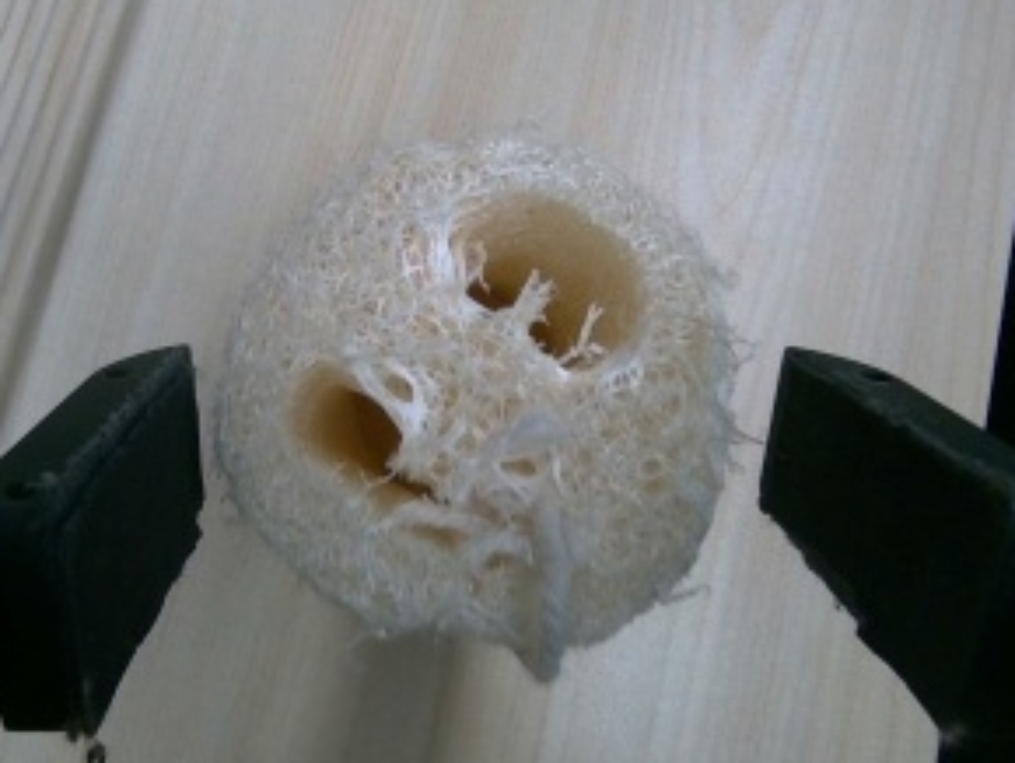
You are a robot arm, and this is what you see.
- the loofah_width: 5.8 cm
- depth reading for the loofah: 8.3 cm
